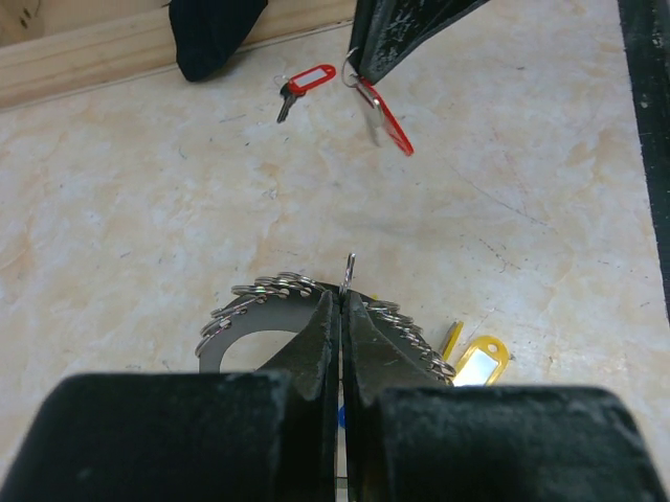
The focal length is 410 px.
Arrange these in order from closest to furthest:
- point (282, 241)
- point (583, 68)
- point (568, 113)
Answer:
point (282, 241) → point (568, 113) → point (583, 68)

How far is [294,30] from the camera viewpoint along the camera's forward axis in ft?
1.367

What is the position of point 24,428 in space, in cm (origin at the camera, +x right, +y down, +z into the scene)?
(-19.2, 10.8, 24.6)

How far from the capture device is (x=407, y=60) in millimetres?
382

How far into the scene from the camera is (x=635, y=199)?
0.277m

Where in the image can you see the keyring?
(262, 294)

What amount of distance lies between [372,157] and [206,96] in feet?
0.599

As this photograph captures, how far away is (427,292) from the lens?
0.261m

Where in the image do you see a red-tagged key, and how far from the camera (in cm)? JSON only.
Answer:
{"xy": [385, 121], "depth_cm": 34.1}

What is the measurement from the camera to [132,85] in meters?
0.415

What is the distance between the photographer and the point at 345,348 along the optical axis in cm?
9.6

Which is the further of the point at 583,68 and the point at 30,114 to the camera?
the point at 30,114

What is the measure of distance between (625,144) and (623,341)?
0.519 feet

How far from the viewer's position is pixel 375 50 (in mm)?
161

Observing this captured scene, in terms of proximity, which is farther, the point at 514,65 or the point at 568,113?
the point at 514,65

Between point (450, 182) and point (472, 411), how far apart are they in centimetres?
28.7

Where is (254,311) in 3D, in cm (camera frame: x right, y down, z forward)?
(-3.1, 2.2, 14.8)

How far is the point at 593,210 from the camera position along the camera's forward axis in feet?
0.908

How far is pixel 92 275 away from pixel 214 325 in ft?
0.673
